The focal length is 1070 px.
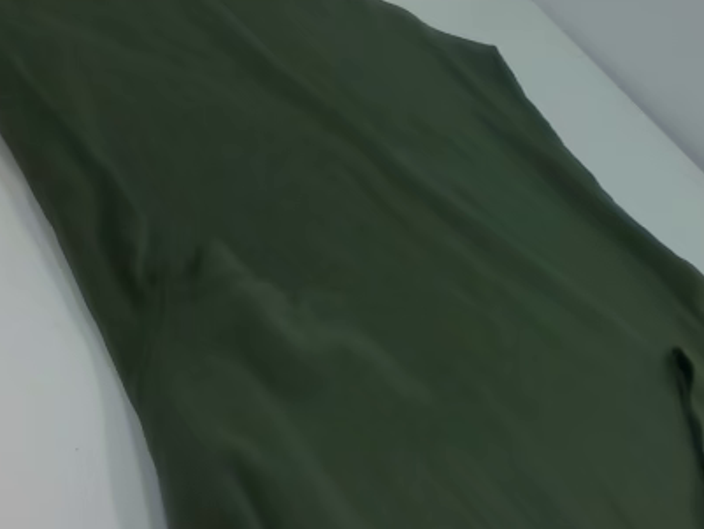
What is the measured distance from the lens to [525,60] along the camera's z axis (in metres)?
0.990

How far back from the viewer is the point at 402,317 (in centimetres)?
42.1

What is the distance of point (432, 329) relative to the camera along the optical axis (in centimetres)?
42.9

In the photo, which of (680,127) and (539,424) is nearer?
(539,424)

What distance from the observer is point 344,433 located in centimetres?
32.5

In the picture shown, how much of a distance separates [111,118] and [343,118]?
0.179 m

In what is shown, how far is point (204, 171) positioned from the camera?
1.375 ft

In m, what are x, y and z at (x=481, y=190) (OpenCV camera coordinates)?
(0.074, -0.042, 0.611)

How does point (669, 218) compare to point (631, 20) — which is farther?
point (631, 20)

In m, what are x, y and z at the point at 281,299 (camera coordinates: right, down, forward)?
(-0.023, 0.012, 0.356)

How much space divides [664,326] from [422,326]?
0.235m

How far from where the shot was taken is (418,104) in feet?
2.190

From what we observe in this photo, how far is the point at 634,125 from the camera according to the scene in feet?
3.451

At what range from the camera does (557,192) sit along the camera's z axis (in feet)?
2.306

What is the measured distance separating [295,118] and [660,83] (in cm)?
73.1

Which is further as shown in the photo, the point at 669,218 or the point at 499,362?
the point at 669,218

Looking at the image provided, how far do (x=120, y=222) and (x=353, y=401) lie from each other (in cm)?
9.3

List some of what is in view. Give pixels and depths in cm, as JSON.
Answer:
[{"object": "shirt", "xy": [387, 384], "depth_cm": 36.5}]
